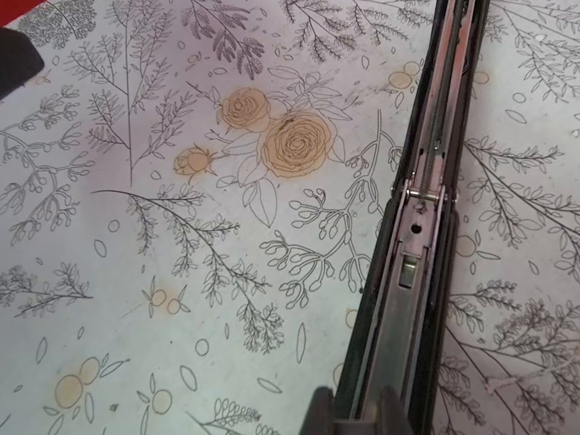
<question>Estimate the distance between the camera and the spot at (502, 353).</question>
<answer>129 mm</answer>
<question>Estimate the distance between the camera and the long black stapler seen at (440, 106).</question>
<answer>148 mm</answer>
<question>Estimate the distance between the camera and the spot at (347, 301).</question>
<answer>154 mm</answer>
<question>Estimate the distance between the camera and the spot at (169, 81).</question>
<answer>240 mm</answer>
<question>Estimate the distance between the camera and the spot at (461, 278).</question>
<answer>143 mm</answer>
<question>Estimate the distance between the camera and the spot at (470, 142).</question>
<answer>166 mm</answer>
